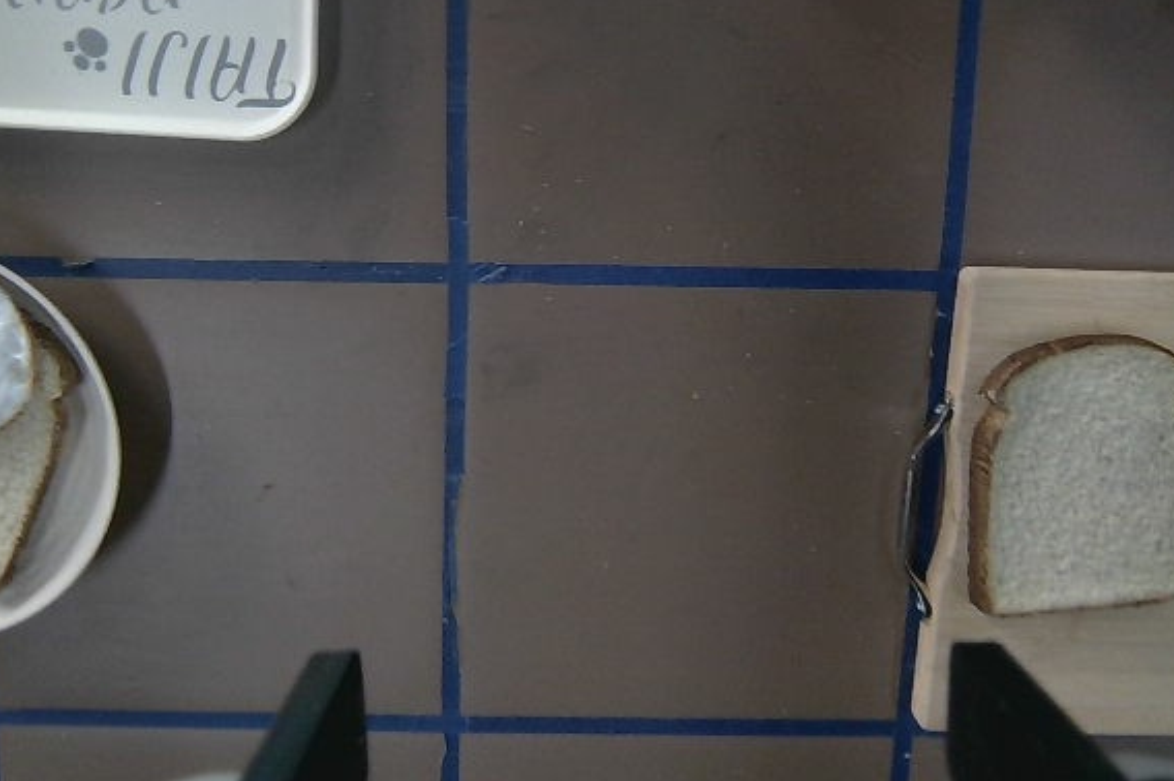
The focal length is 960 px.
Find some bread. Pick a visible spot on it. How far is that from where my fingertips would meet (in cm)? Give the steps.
Where the fingertips would meet: at (649, 666), depth ≈ 16.0 cm
Bread: at (1086, 434), depth ≈ 44.8 cm
Ahead = object depth - fingertip depth = 44.8 - 16.0 = 28.8 cm
Right of the fingertips ≈ 22.5 cm
Down from the fingertips ≈ -0.4 cm
Distance = sqrt(ahead^2 + right^2 + down^2) = sqrt(28.8^2 + 22.5^2 + (-0.4)^2) = 36.5 cm
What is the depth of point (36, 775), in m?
0.50
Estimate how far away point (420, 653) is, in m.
0.49
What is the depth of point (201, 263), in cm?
46.0
